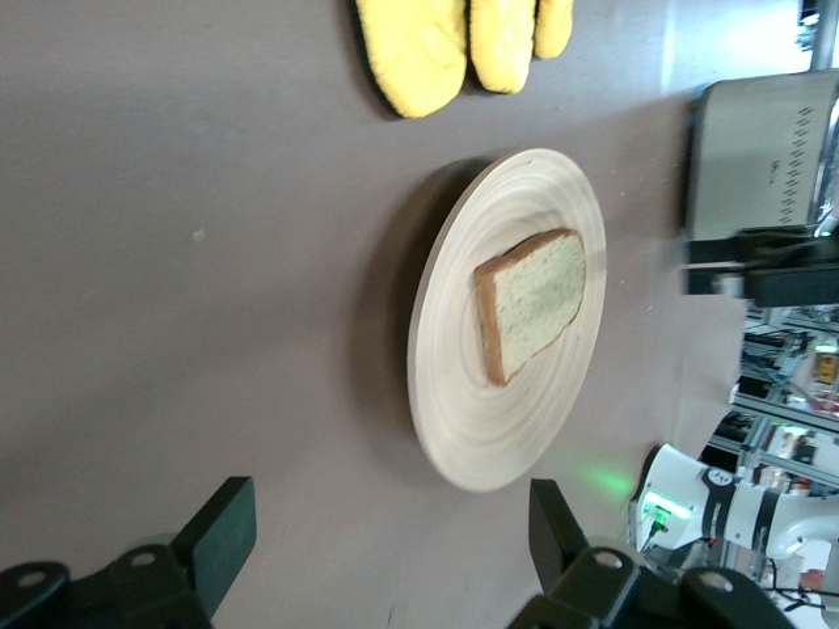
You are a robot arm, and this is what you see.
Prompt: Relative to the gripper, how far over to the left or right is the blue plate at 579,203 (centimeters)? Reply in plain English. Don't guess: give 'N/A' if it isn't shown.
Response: N/A

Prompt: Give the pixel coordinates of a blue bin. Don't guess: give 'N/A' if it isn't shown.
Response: N/A

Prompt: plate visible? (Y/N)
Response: Y

